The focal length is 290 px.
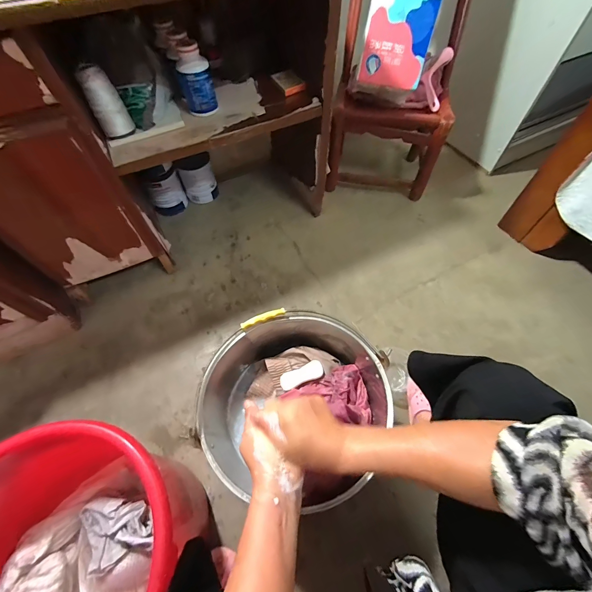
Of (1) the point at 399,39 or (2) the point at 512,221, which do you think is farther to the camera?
(2) the point at 512,221

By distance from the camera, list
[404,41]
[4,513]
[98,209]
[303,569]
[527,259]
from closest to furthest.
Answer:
1. [4,513]
2. [303,569]
3. [98,209]
4. [404,41]
5. [527,259]

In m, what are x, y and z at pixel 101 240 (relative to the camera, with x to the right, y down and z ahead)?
(-0.495, -0.141, 0.733)

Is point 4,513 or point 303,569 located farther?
point 303,569

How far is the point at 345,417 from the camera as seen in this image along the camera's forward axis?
430 mm

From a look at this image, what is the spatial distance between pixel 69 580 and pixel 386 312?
2.916ft

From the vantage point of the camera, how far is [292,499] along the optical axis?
1.045ft

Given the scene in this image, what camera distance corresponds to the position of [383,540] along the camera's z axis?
60.4 centimetres

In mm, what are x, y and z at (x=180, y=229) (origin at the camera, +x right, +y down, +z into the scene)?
(-412, -235, 1027)

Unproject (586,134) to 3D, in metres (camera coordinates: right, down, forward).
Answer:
(0.719, -0.400, 0.712)

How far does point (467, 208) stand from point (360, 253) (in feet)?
1.492

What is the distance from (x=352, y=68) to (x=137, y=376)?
3.837 ft

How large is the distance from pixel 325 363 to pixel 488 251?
763 mm

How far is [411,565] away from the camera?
1.216ft

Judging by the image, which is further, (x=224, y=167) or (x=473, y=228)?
(x=224, y=167)

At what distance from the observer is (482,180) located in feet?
3.800

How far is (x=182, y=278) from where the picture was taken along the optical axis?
95.9 cm

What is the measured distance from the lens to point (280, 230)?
43.40 inches

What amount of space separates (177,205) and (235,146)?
0.328m

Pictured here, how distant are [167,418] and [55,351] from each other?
1.557 ft

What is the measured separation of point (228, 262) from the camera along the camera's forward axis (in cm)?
101.9

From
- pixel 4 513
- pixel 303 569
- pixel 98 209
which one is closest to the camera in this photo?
pixel 4 513

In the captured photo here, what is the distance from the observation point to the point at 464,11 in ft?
2.694
